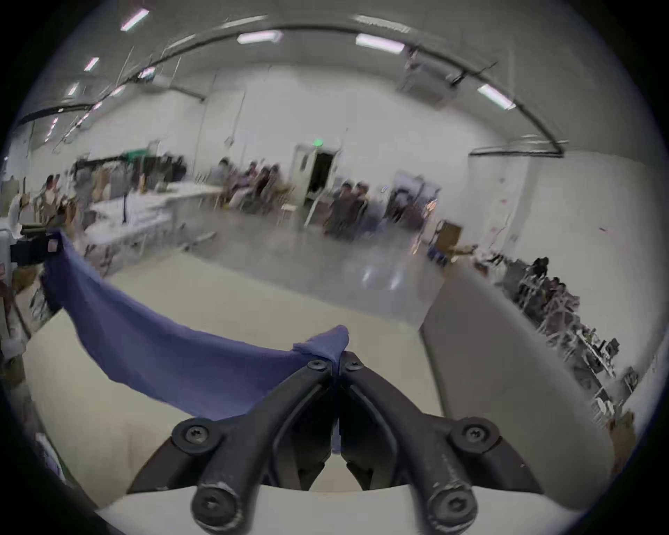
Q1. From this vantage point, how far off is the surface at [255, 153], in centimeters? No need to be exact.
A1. About 598 cm

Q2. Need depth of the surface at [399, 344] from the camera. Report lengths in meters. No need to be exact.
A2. About 1.03 m

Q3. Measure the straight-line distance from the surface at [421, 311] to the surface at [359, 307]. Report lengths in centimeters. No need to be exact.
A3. About 97 cm

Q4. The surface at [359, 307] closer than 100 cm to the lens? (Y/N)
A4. N

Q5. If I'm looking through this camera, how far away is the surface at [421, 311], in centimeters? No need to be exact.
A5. About 254 cm

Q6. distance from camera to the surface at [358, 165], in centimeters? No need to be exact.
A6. About 600 cm

